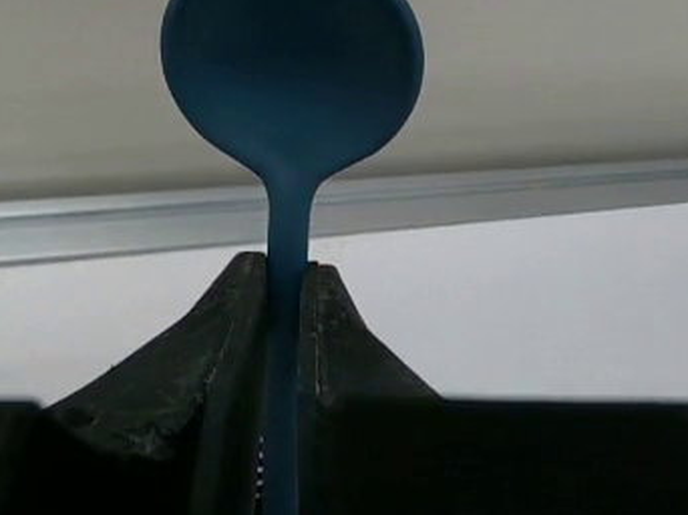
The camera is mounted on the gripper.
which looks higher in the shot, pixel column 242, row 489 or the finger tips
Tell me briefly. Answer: In the shot, the finger tips appear higher than pixel column 242, row 489.
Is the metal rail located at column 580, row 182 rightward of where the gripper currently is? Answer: Yes
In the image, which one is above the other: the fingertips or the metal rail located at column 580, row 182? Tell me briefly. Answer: The metal rail located at column 580, row 182 appears above the fingertips in the image.
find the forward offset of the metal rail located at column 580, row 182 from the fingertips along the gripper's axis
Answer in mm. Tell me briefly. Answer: 257 mm from the fingertips.
